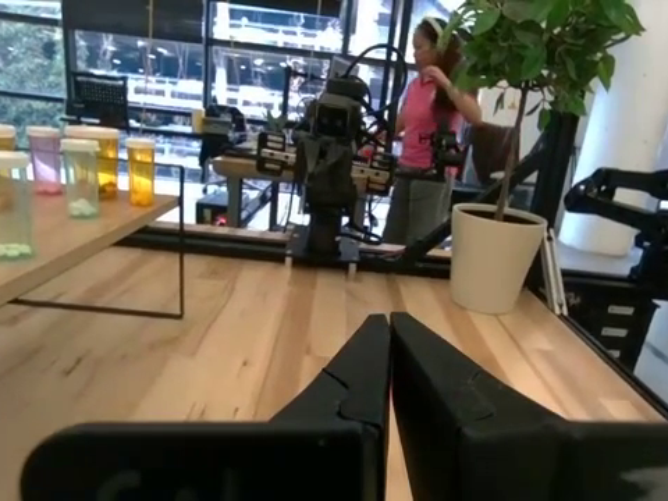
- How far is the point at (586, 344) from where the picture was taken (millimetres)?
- Close to 582 mm.
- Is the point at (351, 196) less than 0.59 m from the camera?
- no
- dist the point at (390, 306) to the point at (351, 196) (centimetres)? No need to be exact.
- 20 cm or so.
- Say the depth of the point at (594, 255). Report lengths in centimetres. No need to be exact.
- Roughly 397 cm.
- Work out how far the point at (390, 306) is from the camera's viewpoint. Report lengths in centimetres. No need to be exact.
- 64 cm.
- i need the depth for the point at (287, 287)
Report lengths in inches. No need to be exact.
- The point at (287, 287) sits about 26 in away.
